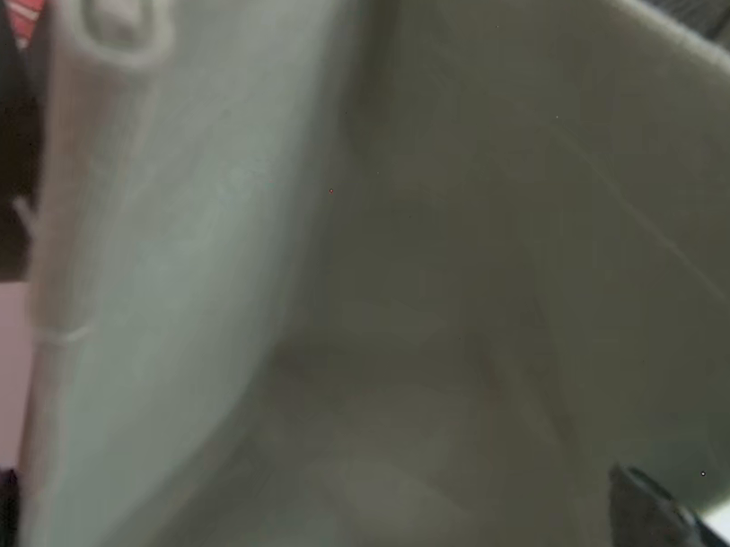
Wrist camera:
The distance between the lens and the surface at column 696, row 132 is 7.9 centimetres.
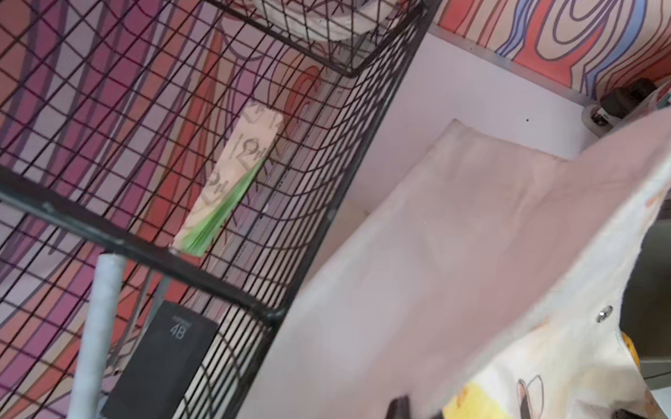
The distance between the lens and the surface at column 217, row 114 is 38.6 centimetres.
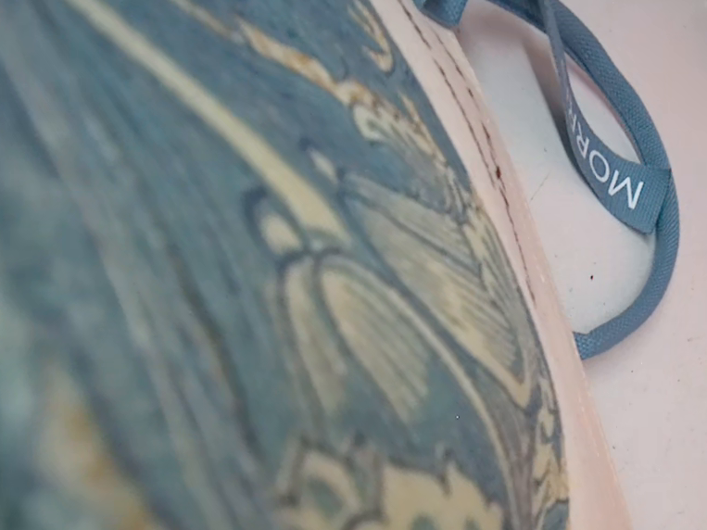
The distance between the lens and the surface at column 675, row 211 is 34.3 centimetres.
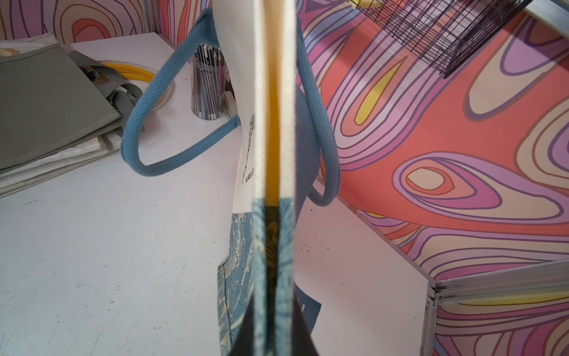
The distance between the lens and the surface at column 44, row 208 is 34.1 centimetres.
